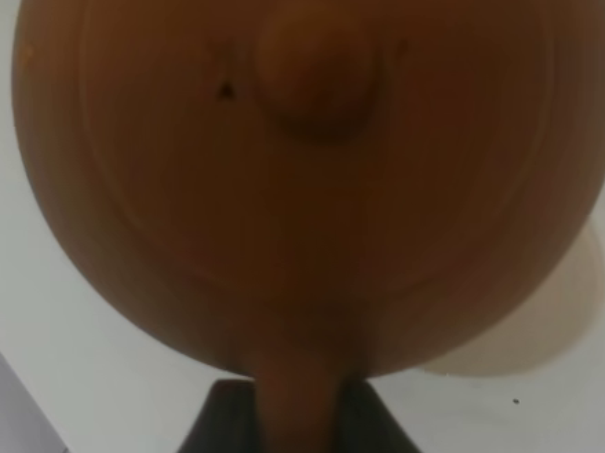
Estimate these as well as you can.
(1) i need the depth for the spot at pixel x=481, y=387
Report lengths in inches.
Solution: Depth: 12.2 inches.
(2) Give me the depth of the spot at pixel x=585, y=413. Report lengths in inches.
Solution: Maybe 11.8 inches.
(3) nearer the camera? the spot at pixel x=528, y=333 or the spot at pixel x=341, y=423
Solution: The spot at pixel x=341, y=423 is closer.
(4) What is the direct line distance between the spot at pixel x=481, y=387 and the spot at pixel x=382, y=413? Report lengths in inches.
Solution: It comes to 8.4 inches.
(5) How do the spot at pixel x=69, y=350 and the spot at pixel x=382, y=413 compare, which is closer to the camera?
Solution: The spot at pixel x=382, y=413 is the nearer one.
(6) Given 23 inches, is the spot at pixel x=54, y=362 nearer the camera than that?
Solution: Yes
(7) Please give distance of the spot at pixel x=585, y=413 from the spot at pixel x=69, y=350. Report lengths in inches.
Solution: Just about 9.0 inches.
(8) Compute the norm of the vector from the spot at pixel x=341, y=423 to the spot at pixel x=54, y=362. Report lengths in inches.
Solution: Close to 13.0 inches.
